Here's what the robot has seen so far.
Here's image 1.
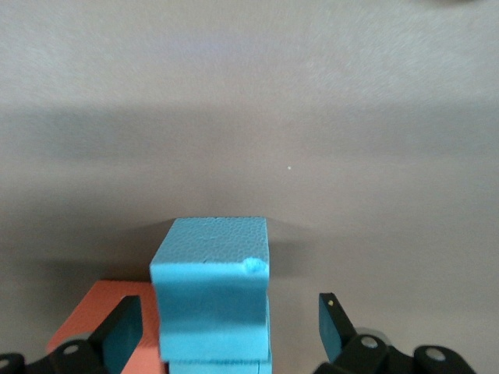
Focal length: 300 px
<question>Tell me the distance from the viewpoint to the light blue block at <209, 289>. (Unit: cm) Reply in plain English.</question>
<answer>Approximately 13.9 centimetres.</answer>
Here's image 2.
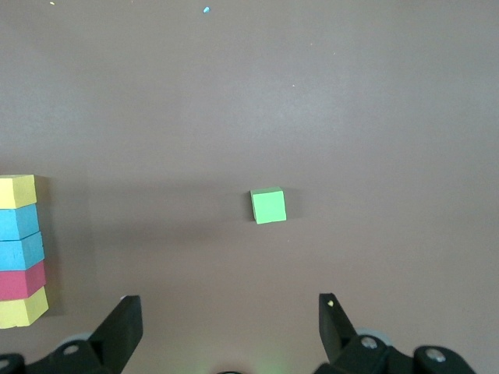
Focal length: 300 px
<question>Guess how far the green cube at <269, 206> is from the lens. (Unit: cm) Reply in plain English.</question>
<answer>Roughly 58.5 centimetres.</answer>
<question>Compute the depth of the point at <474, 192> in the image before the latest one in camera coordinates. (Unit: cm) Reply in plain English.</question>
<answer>Around 19.1 centimetres.</answer>
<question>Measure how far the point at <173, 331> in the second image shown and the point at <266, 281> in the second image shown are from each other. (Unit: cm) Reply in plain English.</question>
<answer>I get 24.4 centimetres.</answer>
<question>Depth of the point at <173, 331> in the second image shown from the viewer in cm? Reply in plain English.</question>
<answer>About 68.5 centimetres from the camera.</answer>
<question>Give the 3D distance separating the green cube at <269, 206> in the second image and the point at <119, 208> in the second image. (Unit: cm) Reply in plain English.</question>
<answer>Somewhere around 31.8 centimetres.</answer>
